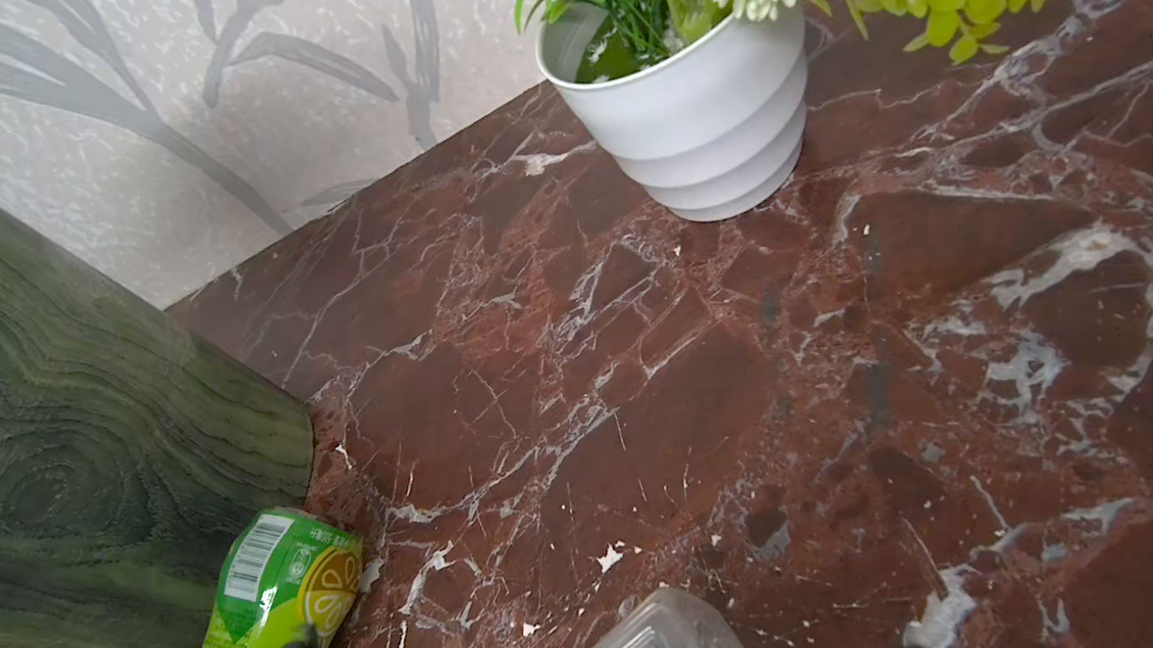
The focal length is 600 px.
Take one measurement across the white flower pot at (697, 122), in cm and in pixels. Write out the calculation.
Physical size ≈ 11.7 cm
Edge pixels: (574, 111), (805, 114)
Size in the image = √((805 − 574)² + (114 − 111)²) = 231 px
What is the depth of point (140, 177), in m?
0.603
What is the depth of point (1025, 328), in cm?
24.1
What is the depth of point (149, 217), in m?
0.641
